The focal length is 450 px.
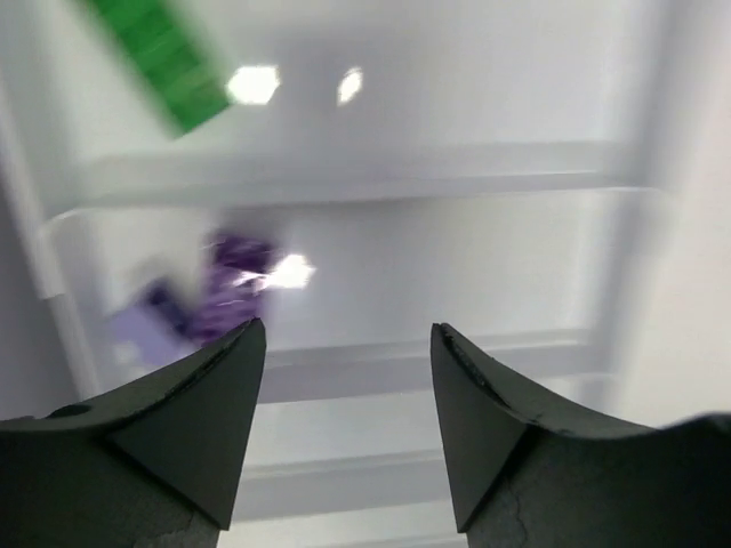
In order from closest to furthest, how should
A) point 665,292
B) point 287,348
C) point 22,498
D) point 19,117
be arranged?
point 22,498, point 19,117, point 287,348, point 665,292

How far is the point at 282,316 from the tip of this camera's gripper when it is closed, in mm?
97

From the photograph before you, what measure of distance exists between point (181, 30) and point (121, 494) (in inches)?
6.91

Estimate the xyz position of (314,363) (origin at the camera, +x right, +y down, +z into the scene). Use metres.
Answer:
(-0.028, 0.049, 0.251)

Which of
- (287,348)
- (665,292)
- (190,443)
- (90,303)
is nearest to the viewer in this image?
(190,443)

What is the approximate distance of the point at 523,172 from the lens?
0.23 metres

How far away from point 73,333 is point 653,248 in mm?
301

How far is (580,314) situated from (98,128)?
0.27 meters

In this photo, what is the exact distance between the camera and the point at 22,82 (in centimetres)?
17.1

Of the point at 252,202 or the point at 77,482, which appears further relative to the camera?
the point at 252,202

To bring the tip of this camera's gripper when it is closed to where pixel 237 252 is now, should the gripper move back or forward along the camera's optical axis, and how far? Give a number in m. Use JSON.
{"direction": "forward", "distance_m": 0.052}

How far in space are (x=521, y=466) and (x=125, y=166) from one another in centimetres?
20.5

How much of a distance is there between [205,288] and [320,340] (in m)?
0.07

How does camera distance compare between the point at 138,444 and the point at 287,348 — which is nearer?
the point at 138,444

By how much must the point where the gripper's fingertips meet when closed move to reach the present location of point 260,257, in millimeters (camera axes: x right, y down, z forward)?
(-41, -27, 55)

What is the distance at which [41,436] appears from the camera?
0.162 feet

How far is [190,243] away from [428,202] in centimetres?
12.0

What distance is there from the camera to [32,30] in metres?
0.18

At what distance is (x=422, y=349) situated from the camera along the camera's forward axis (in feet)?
0.84

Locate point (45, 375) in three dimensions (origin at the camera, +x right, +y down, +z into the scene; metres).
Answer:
(-0.167, 0.051, 0.231)

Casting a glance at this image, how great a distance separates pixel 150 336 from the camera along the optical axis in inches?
7.85

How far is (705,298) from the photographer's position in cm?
27.1

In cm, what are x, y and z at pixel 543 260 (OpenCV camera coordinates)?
(9.8, -0.9, 24.5)

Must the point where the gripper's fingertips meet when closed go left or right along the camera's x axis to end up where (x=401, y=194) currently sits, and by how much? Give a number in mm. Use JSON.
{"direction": "right", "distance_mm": 25}

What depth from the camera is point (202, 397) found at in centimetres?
9.5

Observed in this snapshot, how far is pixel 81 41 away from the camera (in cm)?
18.2

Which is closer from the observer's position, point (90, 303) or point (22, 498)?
point (22, 498)
